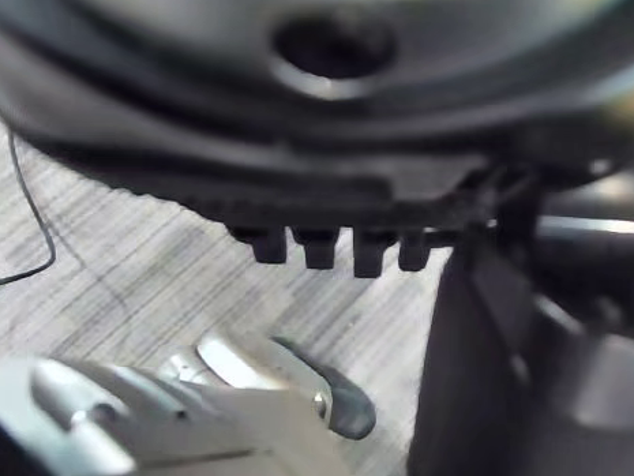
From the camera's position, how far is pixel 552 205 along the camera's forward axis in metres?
0.05

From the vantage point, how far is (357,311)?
634 mm

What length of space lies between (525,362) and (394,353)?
62.0 cm

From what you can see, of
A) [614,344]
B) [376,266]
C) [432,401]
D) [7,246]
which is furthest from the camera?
[7,246]

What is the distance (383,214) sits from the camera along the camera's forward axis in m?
0.07

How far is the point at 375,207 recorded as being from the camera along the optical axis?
0.216 feet

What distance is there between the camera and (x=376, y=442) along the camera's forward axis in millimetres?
620

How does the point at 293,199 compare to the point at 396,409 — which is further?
the point at 396,409

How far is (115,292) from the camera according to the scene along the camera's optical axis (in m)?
0.61

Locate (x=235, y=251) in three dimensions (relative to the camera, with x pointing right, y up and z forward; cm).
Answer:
(-12.2, -2.2, 62.7)

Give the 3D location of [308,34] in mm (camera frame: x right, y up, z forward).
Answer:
(-1, 21, 45)

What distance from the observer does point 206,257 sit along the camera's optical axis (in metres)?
0.62

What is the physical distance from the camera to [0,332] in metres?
0.59

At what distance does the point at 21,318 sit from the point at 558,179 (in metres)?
0.71

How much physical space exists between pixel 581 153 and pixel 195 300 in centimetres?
61.5

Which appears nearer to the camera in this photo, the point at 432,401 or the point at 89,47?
the point at 89,47

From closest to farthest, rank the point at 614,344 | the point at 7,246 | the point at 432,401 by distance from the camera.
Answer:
the point at 614,344 → the point at 432,401 → the point at 7,246

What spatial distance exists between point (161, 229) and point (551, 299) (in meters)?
0.63

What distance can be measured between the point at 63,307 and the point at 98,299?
1.88 inches

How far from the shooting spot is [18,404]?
64 millimetres

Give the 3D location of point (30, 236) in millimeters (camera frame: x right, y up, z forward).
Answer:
(-397, -1, 607)

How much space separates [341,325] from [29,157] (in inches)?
19.79
